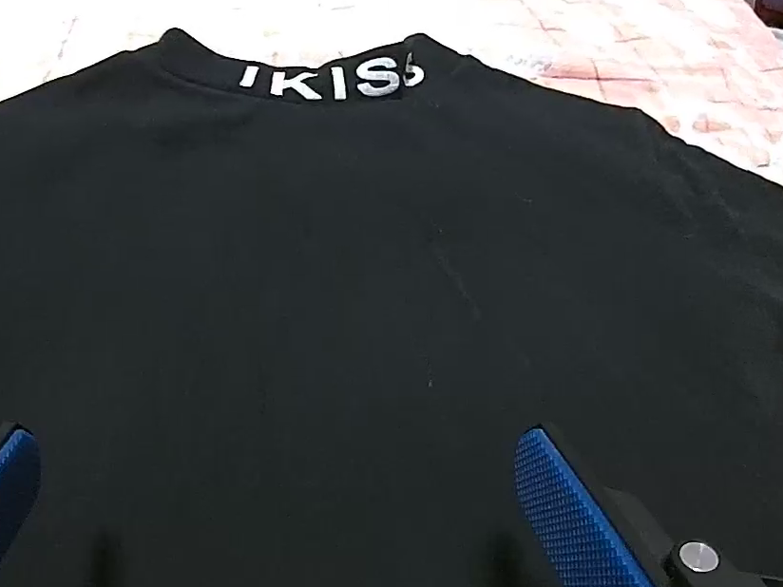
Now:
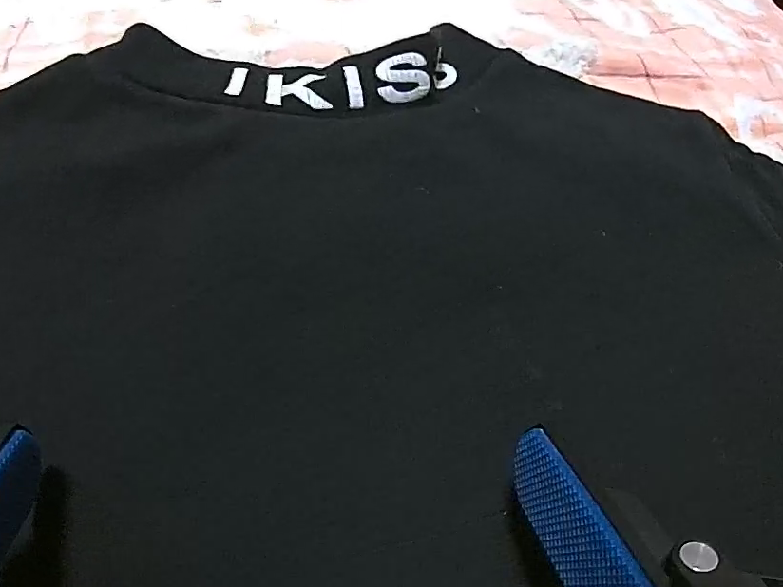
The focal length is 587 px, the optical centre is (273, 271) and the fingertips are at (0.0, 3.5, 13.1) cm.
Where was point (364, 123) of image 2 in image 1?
[347, 111]
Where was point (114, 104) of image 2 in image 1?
[157, 90]
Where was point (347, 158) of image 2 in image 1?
[334, 140]
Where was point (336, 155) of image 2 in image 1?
[326, 138]
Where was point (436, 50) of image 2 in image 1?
[406, 56]
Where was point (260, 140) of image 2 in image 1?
[269, 122]
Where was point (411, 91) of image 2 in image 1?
[384, 87]
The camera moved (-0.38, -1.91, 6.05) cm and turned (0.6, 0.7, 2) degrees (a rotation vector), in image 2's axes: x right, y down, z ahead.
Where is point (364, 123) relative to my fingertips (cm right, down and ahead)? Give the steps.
Match in image 1: (347, 111)
Lens distortion: small
Corrected for the turn = (347, 111) rotated by (-0.6, -0.7, -2) degrees = (334, 115)
Shift in x = 334 - 364 = -30 px
Pixels from centre = 334 - 273 = 61 px
Depth = (focal length × move right - pixels from centre × move ahead) / shift = (587 × (-0.38) - 61 × 6.05) / (-30) = (-223.06 - 369.05) / (-30) = -592.11 / (-30) = 19.7 cm
Right of the camera = (x - centre x) × depth / focal length = (364 - 273) × 19.7 / 587 = 3.1 cm
Down from the camera = (y - centre y) × depth / focal length = (123 - 271) × 19.7 / 587 = -5.0 cm
From the fingertips = (right, down, depth) - fingertips = (3.1, -5.0, 19.7) - (0.0, 3.5, 13.1) = (3.1, -8.5, 6.6) cm
Between the fingers? no
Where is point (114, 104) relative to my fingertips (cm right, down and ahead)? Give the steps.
Match in image 1: (157, 90)
Lens distortion: small
Corrected for the turn = (157, 90) rotated by (-0.6, -0.7, -2) degrees = (144, 101)
Shift in x = 144 - 114 = 30 px
Pixels from centre = 144 - 273 = -129 px
Depth = (focal length × move right - pixels from centre × move ahead) / shift = (587 × (-0.38) - (-129) × 6.05) / 30 = (-223.06 - (-780.45)) / 30 = 557.39 / 30 = 18.6 cm
Right of the camera ≈ -5.3 cm
Down from the camera ≈ -5.6 cm
From the fingertips = (right, down, depth) - fingertips = (-5.3, -5.6, 18.6) - (0.0, 3.5, 13.1) = (-5.3, -9.1, 5.5) cm
Between the fingers? no
